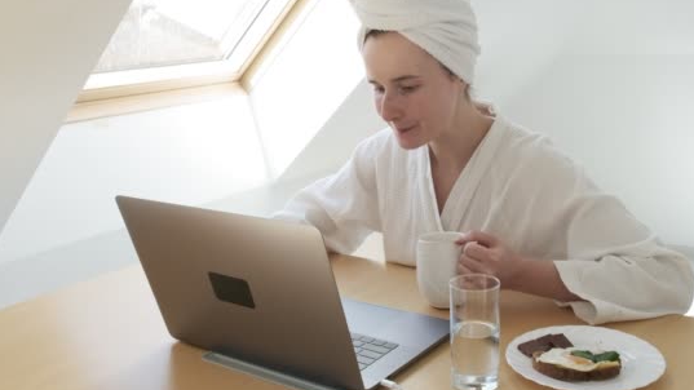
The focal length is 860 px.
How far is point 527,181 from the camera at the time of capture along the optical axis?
1497 mm

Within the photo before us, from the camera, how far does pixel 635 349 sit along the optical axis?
1194 millimetres

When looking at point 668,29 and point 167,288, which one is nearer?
point 167,288

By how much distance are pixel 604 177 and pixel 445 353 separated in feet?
10.4

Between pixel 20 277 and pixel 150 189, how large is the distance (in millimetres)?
531

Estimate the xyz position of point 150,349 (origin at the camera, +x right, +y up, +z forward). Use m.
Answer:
(-0.31, -0.24, 1.36)

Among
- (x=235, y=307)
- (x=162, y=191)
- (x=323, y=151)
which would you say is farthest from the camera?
(x=323, y=151)

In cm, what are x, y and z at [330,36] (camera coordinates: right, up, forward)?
(-6, 57, 308)

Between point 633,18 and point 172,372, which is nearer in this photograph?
point 172,372

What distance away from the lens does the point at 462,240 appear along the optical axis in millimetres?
1353

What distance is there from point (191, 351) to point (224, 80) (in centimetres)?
205

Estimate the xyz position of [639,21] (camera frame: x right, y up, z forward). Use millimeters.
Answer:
(1275, 759, 3764)

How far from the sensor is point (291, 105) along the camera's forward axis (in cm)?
329

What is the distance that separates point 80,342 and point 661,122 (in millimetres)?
3154

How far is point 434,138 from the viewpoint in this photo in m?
1.57

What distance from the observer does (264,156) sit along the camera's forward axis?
3447mm

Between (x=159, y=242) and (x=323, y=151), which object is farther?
(x=323, y=151)

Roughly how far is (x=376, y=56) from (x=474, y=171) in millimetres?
273

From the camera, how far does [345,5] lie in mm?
2961

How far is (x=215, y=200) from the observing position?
126 inches

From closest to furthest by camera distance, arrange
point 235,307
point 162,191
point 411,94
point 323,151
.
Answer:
point 235,307, point 411,94, point 162,191, point 323,151

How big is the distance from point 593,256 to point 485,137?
31 cm

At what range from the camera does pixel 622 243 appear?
1.37 meters
